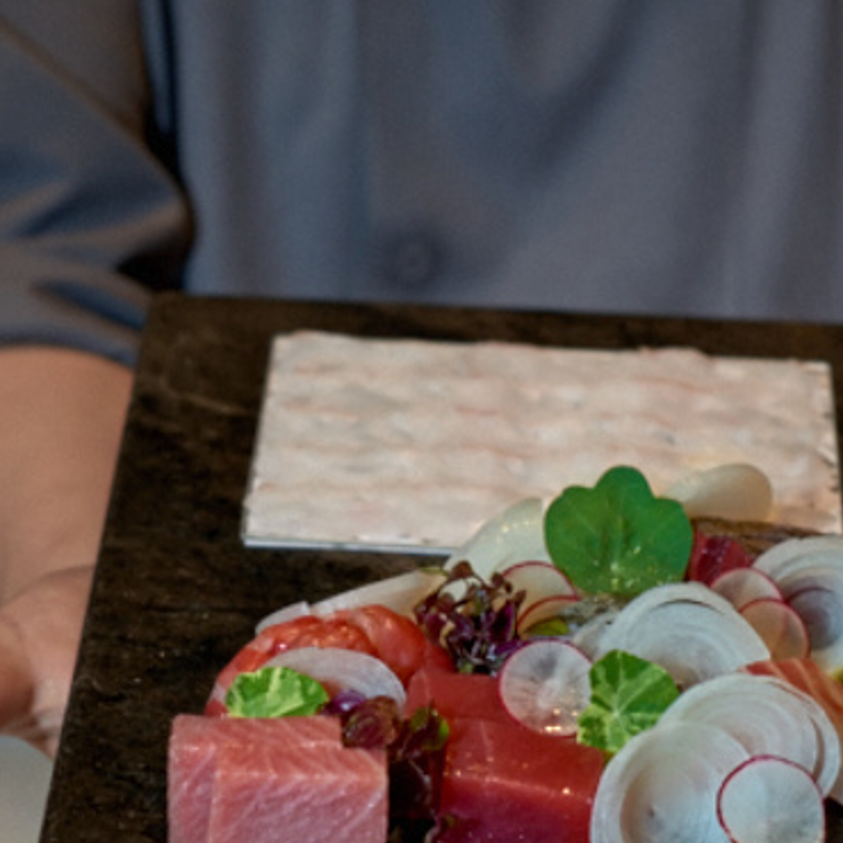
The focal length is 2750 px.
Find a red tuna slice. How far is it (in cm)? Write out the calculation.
Pixel: (297, 823)
Endpoints: (208, 837), (386, 812)
Size in pixels = sqrt((386 - 208)**2 + (837 - 812)**2) = 180 px
True size ~ 4.9 cm
Depth = focal length * true size / size in pixels = 2750 * 4.9 / 180 = 74.9 cm
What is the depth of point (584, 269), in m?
1.106
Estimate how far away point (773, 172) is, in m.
1.100
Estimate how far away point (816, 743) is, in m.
0.779
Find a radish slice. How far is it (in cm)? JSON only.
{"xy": [835, 586], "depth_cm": 84.2}
